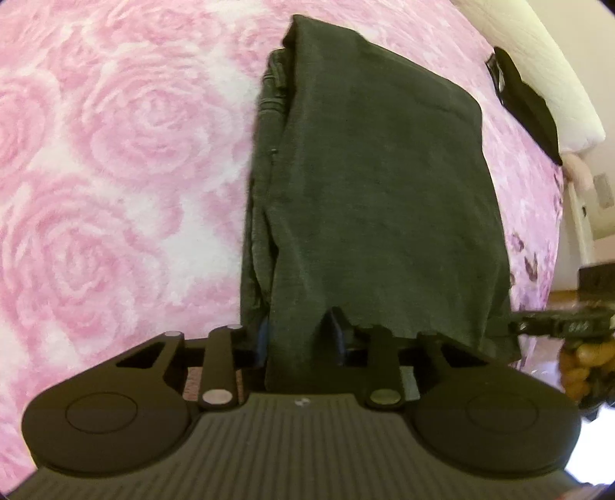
<question>is the surface at (216, 222) more distant from the lens than the surface at (361, 175)
Return JSON.</question>
<answer>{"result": false}</answer>
<question>is the surface at (408, 207) more distant from the lens than the surface at (168, 408)
Return JSON.</question>
<answer>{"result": true}</answer>
<question>is the surface at (495, 164) more distant from the lens than the surface at (175, 275)
Return JSON.</question>
<answer>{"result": true}</answer>
<question>Let me know the depth of the pink rose blanket at (115, 154). Report lengths in millimeters. Return JSON.</question>
<answer>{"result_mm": 143}</answer>
